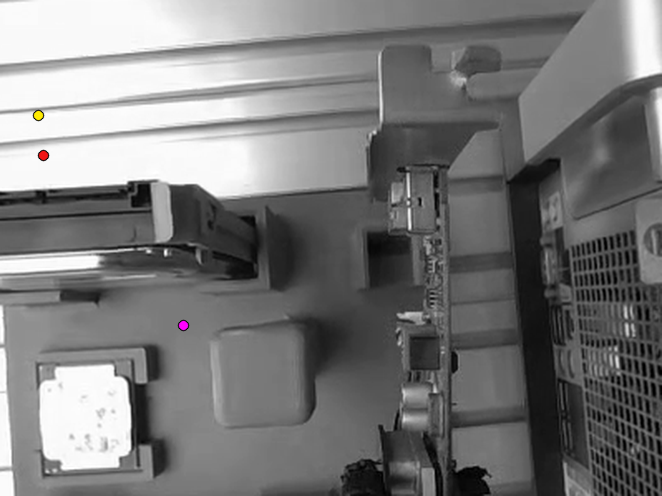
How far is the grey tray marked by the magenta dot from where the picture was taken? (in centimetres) Roughly 33.3 cm from the viewpoint.
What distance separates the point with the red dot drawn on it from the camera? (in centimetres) About 35.3 cm from the camera.
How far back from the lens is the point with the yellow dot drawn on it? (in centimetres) About 35.4 cm from the camera.
